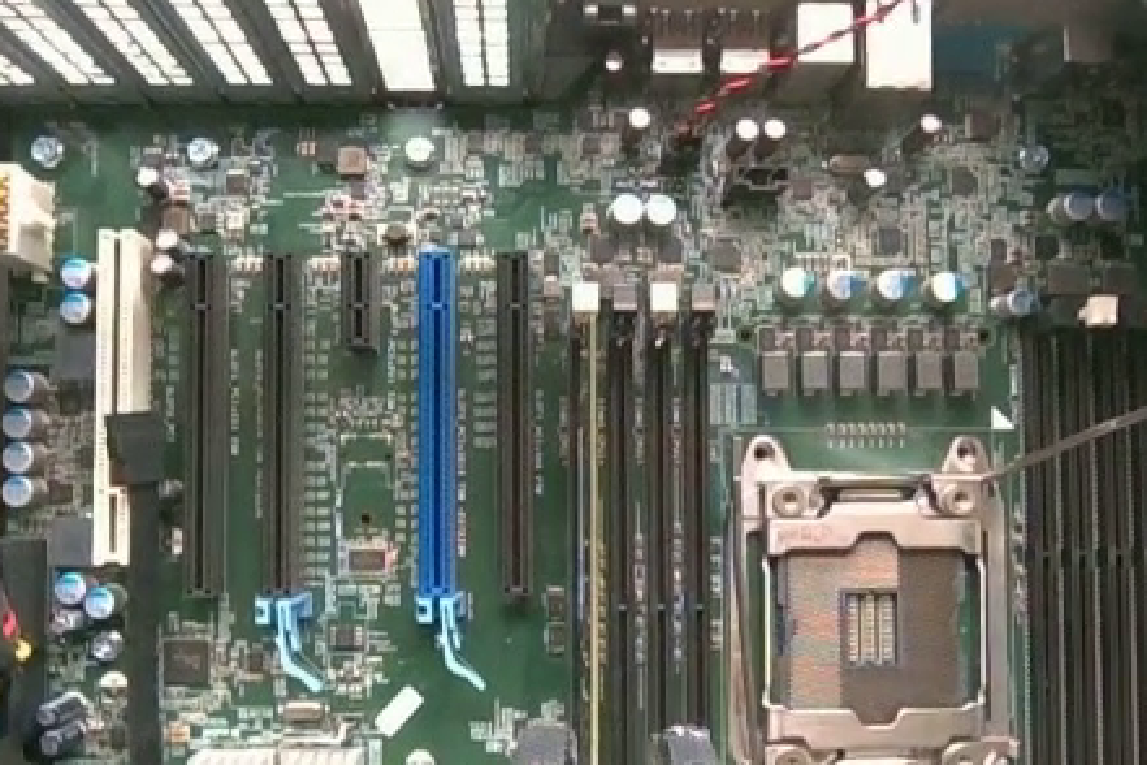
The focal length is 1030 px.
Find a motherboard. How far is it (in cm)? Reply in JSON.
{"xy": [360, 456], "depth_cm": 27.7}
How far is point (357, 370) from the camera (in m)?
0.28
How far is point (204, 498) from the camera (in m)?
0.27
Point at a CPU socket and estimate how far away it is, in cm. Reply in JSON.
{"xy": [872, 623], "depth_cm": 27.8}
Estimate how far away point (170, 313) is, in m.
0.28
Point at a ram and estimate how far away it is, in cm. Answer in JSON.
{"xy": [591, 586], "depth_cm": 27.4}
